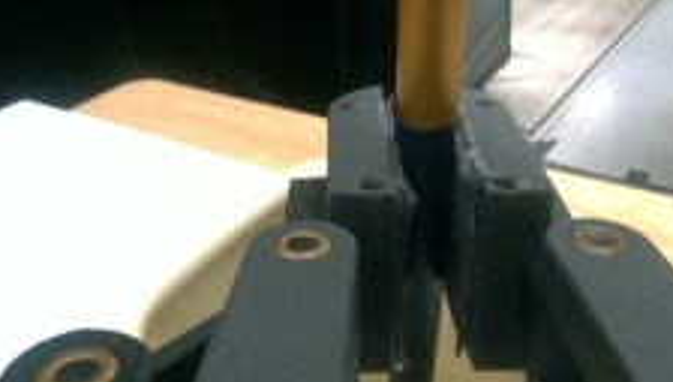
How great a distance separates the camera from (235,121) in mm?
481

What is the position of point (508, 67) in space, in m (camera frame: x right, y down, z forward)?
(0.587, -0.419, 2.173)

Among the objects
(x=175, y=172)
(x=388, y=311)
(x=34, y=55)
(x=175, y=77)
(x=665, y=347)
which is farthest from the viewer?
(x=175, y=77)

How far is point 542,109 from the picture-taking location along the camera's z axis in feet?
6.225

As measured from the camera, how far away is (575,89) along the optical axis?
199.2 centimetres

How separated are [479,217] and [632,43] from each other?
2463mm

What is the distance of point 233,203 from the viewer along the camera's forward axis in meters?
0.357

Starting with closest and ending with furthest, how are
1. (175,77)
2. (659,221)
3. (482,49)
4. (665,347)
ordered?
1. (665,347)
2. (659,221)
3. (175,77)
4. (482,49)

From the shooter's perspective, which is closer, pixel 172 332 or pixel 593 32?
pixel 172 332

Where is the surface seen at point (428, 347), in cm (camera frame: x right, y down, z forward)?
(1.6, 2.6, 11.0)

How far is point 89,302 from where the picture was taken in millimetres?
298

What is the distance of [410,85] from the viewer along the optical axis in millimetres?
96

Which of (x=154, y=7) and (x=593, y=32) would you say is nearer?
(x=154, y=7)

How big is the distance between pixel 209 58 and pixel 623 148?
106.8 centimetres

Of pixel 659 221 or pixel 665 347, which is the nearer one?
pixel 665 347

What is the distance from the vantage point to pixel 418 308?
0.347ft

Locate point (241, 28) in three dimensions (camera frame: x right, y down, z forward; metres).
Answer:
(-0.209, -0.363, 1.453)

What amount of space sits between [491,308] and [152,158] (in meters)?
0.351

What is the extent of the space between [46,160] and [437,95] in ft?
1.227

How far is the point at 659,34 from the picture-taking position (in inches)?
90.45

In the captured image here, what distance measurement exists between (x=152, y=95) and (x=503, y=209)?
0.498 metres

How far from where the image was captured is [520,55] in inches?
88.43

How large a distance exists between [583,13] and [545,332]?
9.087 feet
